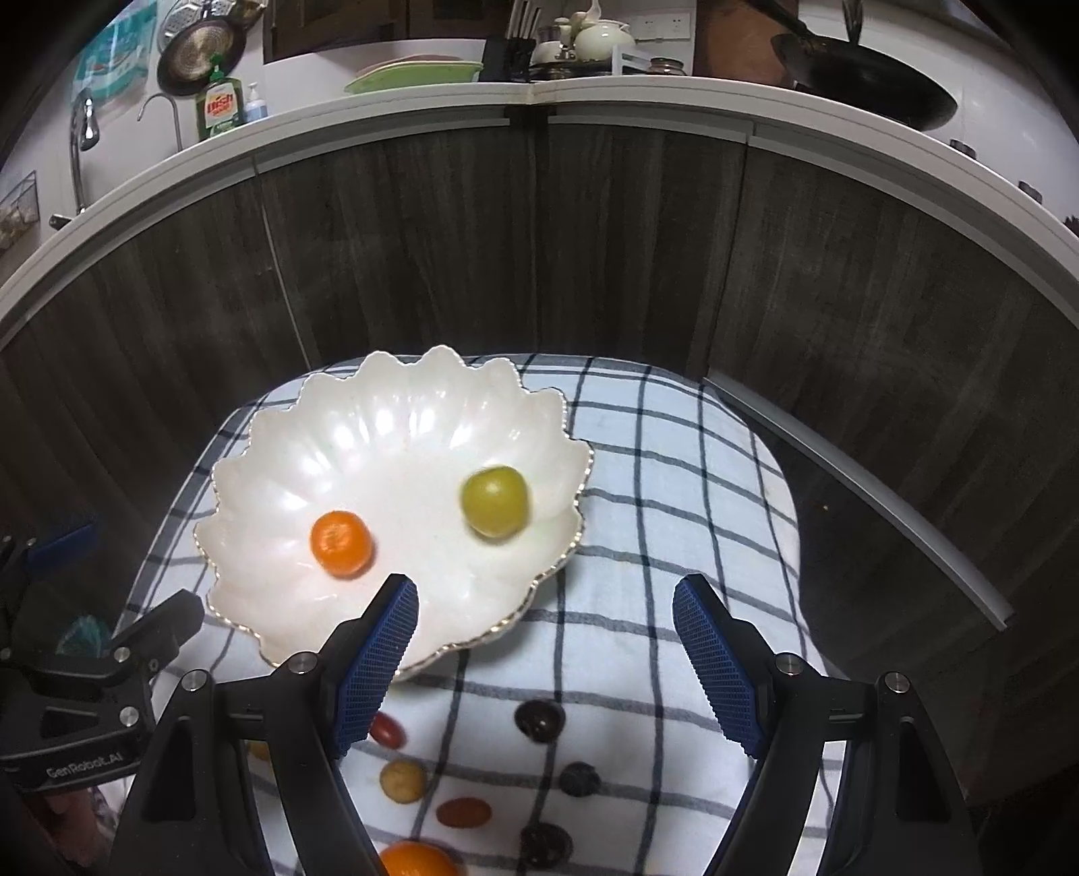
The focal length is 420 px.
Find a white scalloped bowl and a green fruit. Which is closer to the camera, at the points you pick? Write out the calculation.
White scalloped bowl: pixel (384, 442), depth ≈ 34.7 cm
Green fruit: pixel (496, 494), depth ≈ 26.2 cm
Comparison: 26.2 < 34.7
Closer: green fruit
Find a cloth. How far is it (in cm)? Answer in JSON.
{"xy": [687, 490], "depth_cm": 31.8}
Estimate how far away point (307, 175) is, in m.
0.374
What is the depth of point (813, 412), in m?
0.425
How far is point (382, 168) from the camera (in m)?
0.435
